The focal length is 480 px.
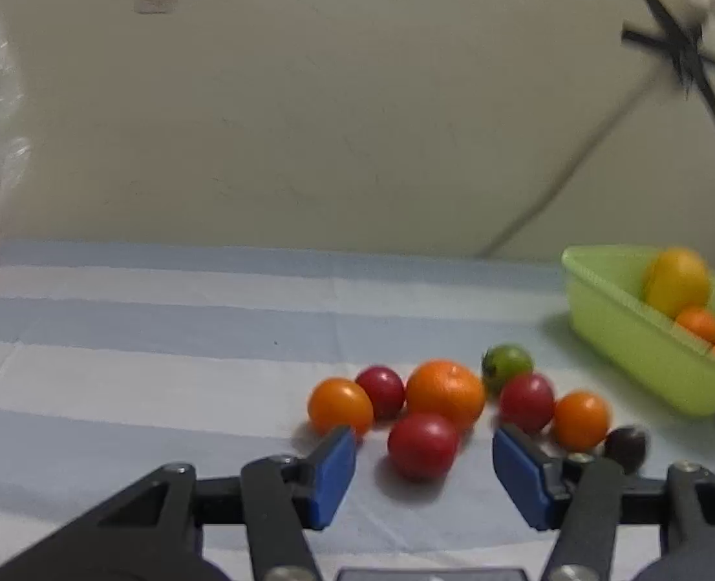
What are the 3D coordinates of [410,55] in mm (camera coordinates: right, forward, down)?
(37, 362, -194)

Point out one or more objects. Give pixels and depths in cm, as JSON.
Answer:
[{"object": "red tomato", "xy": [423, 446], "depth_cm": 18.8}, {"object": "green basket", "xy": [633, 346], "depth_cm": 26.4}, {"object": "dark plum", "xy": [627, 446], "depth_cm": 19.7}, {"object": "yellow citrus", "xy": [677, 281], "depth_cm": 32.1}]

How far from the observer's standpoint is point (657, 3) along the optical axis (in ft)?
1.108

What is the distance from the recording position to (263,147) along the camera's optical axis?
388mm

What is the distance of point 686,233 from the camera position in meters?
0.470

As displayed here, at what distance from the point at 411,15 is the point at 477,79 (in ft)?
0.261

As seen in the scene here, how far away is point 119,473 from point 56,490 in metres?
0.032

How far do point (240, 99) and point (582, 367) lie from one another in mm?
328

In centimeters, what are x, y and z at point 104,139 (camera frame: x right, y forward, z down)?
(-22.2, 36.2, -13.1)

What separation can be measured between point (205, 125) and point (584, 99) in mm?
336

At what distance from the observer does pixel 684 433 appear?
0.227 metres

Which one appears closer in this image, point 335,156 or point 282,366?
point 282,366

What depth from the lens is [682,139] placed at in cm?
41.2

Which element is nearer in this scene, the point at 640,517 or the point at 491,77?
the point at 640,517

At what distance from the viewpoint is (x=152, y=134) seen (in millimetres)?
368

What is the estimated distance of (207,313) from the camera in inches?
12.05

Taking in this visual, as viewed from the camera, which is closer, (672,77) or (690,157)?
(672,77)

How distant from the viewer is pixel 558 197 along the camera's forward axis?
1.429ft
